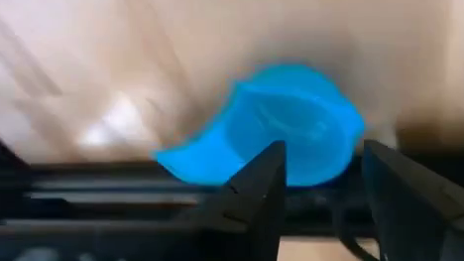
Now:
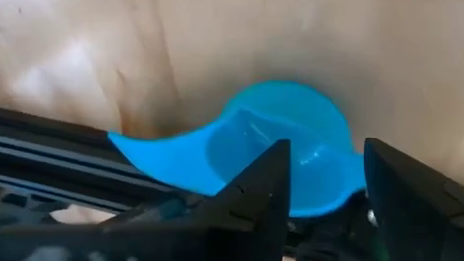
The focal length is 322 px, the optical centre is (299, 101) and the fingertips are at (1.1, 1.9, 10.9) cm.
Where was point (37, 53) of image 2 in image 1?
[90, 105]
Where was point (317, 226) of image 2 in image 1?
[343, 193]
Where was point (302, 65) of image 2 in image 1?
[288, 45]
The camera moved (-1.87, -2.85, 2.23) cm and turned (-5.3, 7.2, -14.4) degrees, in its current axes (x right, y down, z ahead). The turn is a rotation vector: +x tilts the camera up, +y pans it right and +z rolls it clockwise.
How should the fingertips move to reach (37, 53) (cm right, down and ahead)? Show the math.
Same point in image 1: (90, 105)
Lens distortion: small
With the camera's turn undone = (90, 105) rotated by (5.3, -7.2, 14.4) degrees = (35, 11)
Disparity in y = 11 - 53 = -42 px
Pixels from centre = 11 - 101 = -90 px
Depth = (focal length * move down - pixels from centre * move ahead) / disparity = (322 * (-2.85) - (-90) * 2.23) / (-42) = (-917.7 - (-200.7)) / (-42) = -717 / (-42) = 17.1 cm
Right of the camera ≈ -14.1 cm
Down from the camera ≈ -2.6 cm
From the fingertips = (right, down, depth) - fingertips = (-14.1, -2.6, 17.1) - (1.1, 1.9, 10.9) = (-15.2, -4.5, 6.2) cm
Would closing now pinch that exact spot? no
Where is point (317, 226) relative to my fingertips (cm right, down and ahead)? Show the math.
Same point in image 1: (343, 193)
Lens distortion: small
With the camera's turn undone = (343, 193) rotated by (5.3, -7.2, 14.4) degrees = (282, 164)
Disparity in y = 164 - 226 = -62 px
Pixels from centre = 164 - 101 = 63 px
Depth = (focal length * move down - pixels from centre * move ahead) / disparity = (322 * (-2.85) - 63 * 2.23) / (-62) = (-917.7 - 140.49) / (-62) = -1058.19 / (-62) = 17.1 cm
Right of the camera = (x - centre x) * depth / focal length = (317 - 299) * 17.1 / 322 = 1.0 cm
Down from the camera = (y - centre y) * depth / focal length = (226 - 101) * 17.1 / 322 = 6.6 cm
From the fingertips = (right, down, depth) - fingertips = (1.0, 6.6, 17.1) - (1.1, 1.9, 10.9) = (-0.1, 4.7, 6.2) cm
Would closing now pinch that exact spot? no
